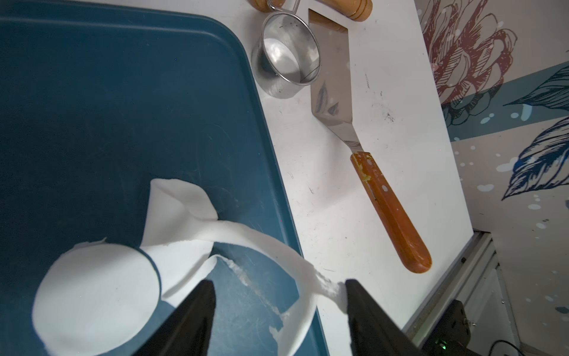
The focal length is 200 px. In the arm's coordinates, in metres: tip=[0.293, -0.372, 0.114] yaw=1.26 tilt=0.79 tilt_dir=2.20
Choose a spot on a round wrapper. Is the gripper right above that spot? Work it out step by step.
Round wrapper: at (96, 292)
Going straight down, the gripper lands at: (227, 249)
Gap right in the image ≈ -0.086 m
Gap up in the image ≈ -0.016 m
Image right, in the arm's axes = (cos(yaw), sin(yaw)) = (cos(1.26), sin(1.26)) = (0.306, 0.952)
Image up, in the arm's axes = (-sin(yaw), cos(yaw)) = (-0.952, 0.306)
Move = gap right · image right + gap up · image up = -0.086 · (0.306, 0.952) + (-0.016) · (-0.952, 0.306) = (-0.011, -0.087) m
Goal = tip + move = (0.293, -0.372) + (-0.011, -0.087) = (0.282, -0.459) m
Length of the move = √((-0.011)² + (-0.087)²) = 0.088 m
Lined up (within 0.02 m)? 0.088 ≥ 0.02, so no
